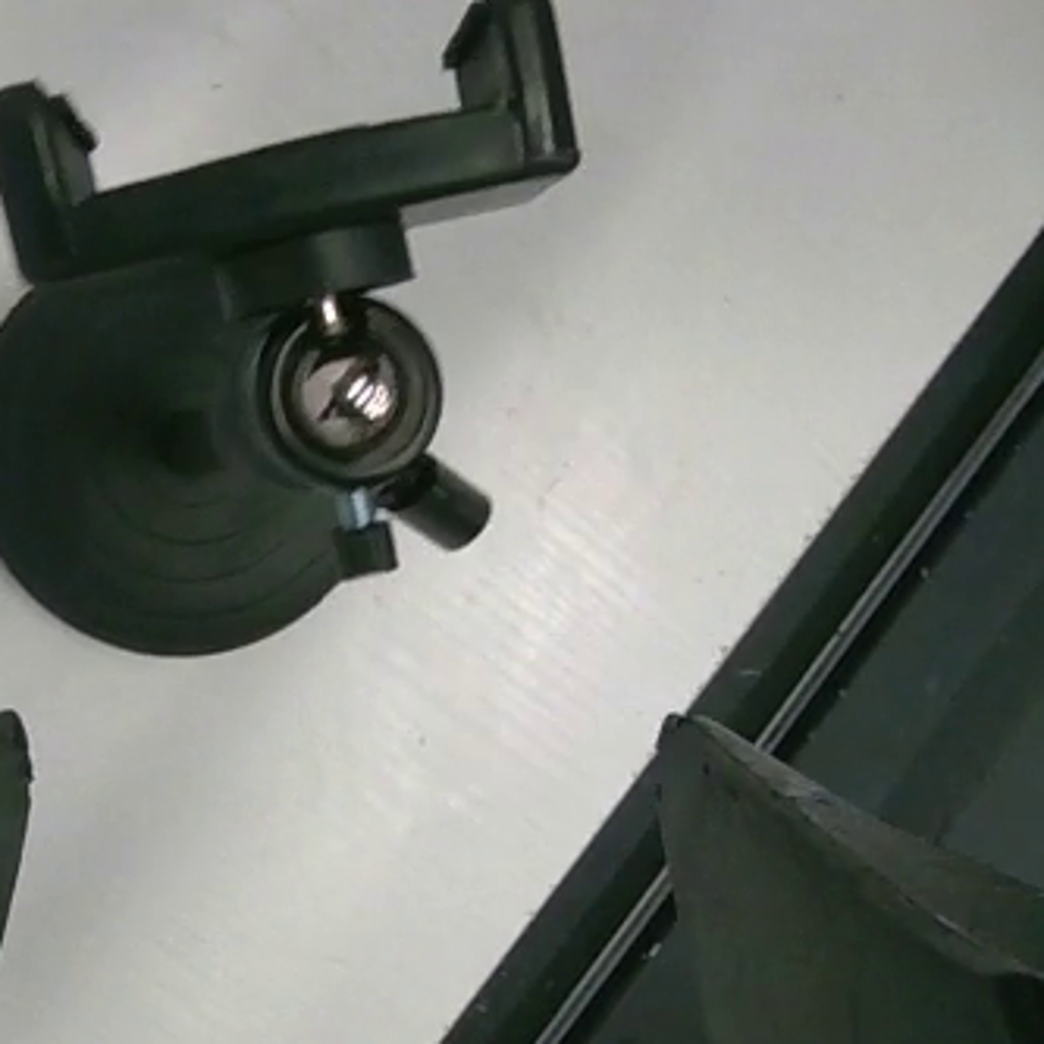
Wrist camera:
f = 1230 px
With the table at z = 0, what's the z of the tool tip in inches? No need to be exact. 8 inches
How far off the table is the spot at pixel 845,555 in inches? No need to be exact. 0 inches
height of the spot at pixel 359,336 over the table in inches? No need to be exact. 7 inches
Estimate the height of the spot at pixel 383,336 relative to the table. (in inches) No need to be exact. 7 inches
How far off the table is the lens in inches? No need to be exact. 13 inches
